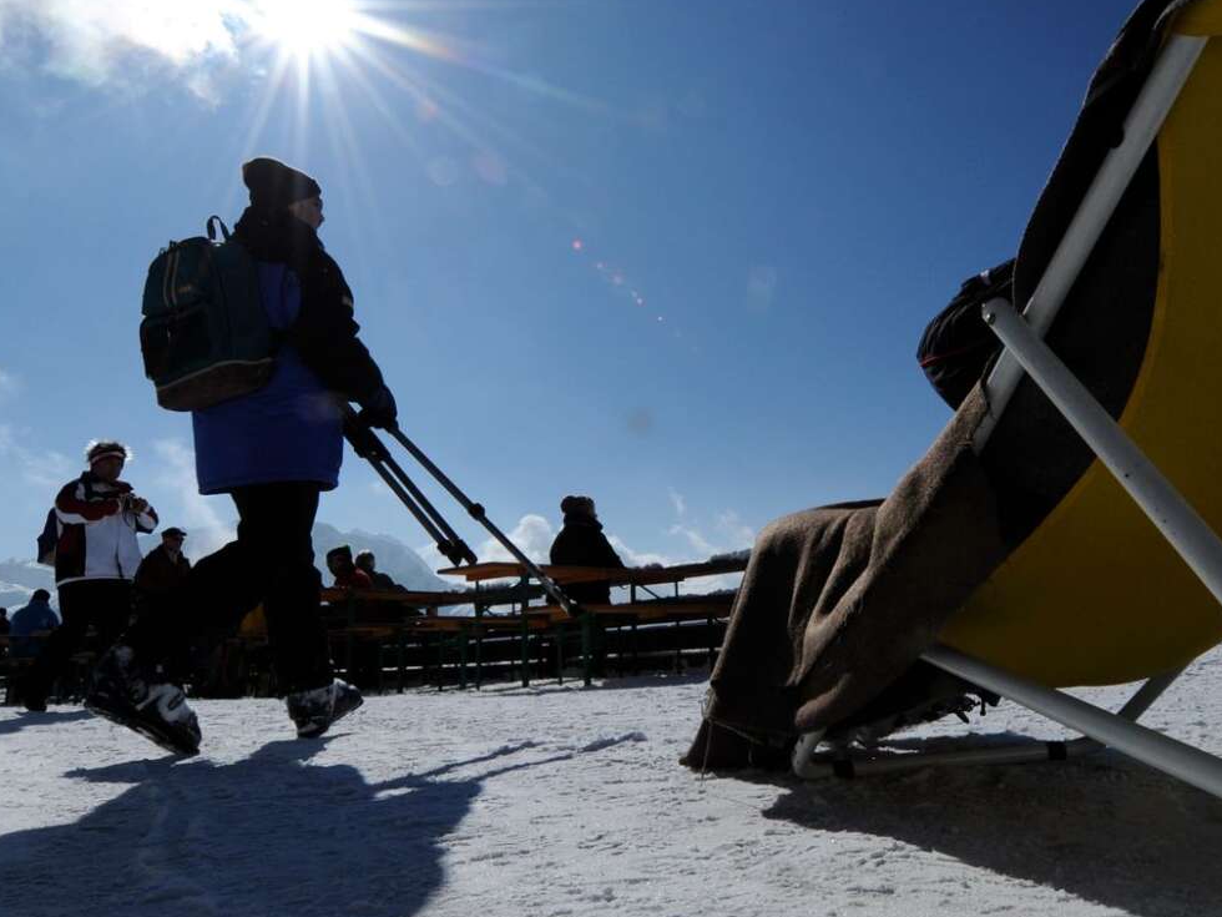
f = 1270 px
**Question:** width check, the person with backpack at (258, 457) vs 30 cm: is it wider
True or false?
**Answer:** True

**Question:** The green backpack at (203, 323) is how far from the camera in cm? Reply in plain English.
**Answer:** It's roughly 360 cm from the lens.

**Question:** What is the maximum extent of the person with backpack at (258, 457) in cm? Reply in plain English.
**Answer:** Somewhere around 174 cm.

